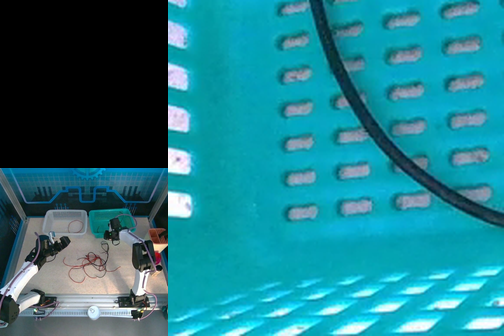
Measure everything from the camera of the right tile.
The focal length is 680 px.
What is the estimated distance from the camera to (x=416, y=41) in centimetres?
17.2

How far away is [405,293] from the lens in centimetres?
13.5

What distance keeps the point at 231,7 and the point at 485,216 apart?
0.292ft

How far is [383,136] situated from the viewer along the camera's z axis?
0.168 metres

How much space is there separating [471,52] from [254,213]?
69 millimetres

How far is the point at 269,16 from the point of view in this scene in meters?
0.192

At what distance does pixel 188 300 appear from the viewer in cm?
16.2

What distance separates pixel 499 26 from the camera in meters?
0.163

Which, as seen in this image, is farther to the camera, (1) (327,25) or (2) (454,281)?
(1) (327,25)

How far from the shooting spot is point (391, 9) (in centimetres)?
17.7

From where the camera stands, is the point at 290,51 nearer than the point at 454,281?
No

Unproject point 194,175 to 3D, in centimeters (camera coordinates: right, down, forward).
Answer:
(-3.3, 0.2, 17.7)

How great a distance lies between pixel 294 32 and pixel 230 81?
2.1cm

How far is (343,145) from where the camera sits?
177mm

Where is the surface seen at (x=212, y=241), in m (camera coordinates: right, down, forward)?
(-0.029, 0.018, 0.176)

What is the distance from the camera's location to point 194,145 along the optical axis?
17.9 centimetres

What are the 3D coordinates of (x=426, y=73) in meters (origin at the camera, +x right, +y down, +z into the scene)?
(0.022, -0.023, 0.169)

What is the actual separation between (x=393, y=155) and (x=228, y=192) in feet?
0.146

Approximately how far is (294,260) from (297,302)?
0.103ft
